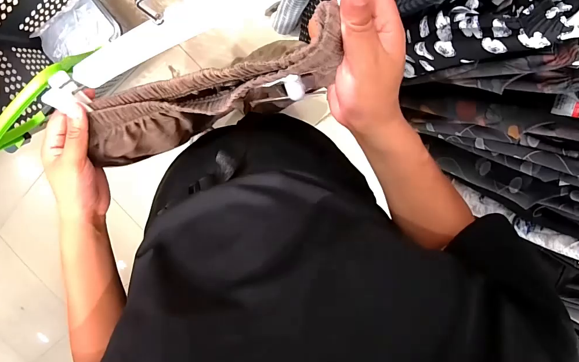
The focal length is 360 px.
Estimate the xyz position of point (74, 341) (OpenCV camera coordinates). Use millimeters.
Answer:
(-244, 190, 331)

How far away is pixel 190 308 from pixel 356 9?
0.790 ft

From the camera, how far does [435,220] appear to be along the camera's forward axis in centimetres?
33.1

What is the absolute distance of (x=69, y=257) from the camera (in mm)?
318

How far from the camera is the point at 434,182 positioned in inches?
12.74

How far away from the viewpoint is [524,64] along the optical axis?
1.058 ft

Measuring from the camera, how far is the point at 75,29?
1.017m

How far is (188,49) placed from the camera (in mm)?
1216

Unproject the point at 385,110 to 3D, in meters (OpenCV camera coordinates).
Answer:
(0.077, -0.055, 0.271)

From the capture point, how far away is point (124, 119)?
32.0 cm

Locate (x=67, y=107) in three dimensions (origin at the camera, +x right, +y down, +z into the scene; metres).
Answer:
(-0.208, -0.073, 0.287)

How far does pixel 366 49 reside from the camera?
9.53 inches

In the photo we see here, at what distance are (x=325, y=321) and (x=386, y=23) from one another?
0.698 ft

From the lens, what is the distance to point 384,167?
1.076 ft

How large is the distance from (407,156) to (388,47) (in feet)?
0.319
